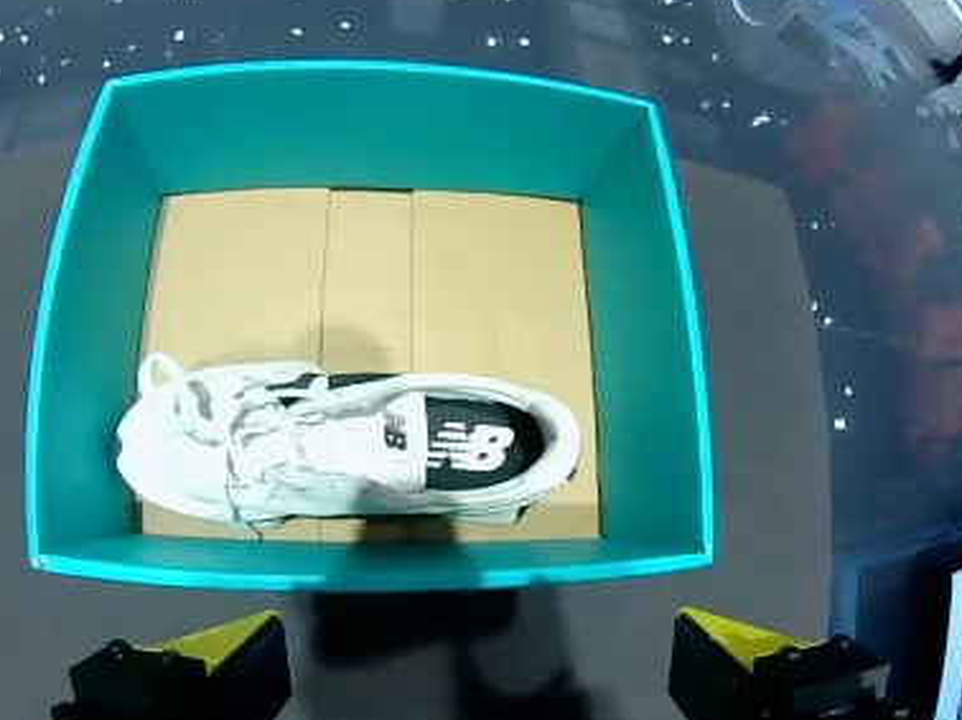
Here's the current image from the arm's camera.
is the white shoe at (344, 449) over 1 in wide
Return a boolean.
true
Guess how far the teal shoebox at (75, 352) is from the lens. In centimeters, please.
24.6 cm
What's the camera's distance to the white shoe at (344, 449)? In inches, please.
11.0 in
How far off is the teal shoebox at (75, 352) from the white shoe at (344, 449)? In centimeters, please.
17.5 cm
